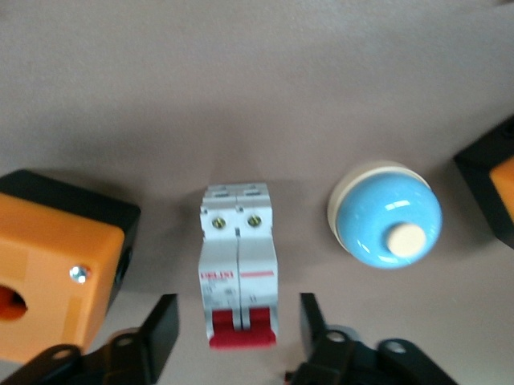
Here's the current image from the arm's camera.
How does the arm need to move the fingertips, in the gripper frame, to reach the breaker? The breaker is 0.002 m right, 0.030 m up and 0.018 m back.
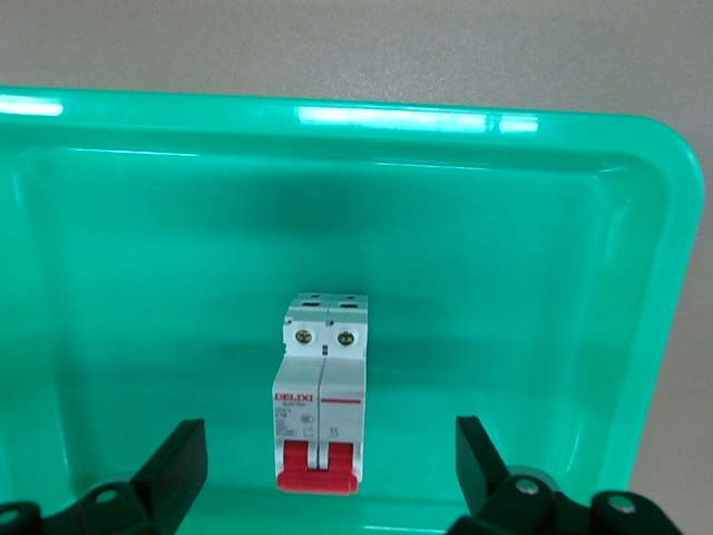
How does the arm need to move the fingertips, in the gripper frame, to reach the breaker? The breaker is 0.004 m left, 0.012 m up and 0.002 m forward.
